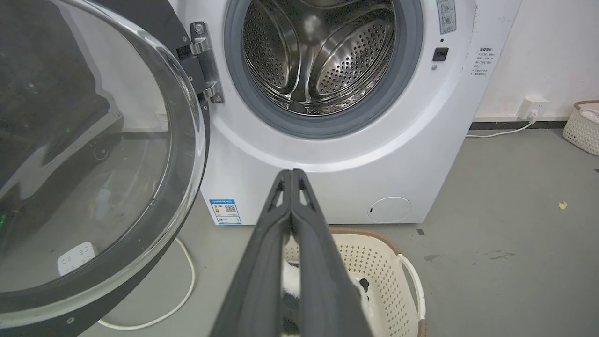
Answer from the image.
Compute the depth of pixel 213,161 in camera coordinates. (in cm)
51.9

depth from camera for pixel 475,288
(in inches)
20.8

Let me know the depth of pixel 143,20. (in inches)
10.4

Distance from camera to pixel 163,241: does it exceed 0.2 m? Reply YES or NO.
YES

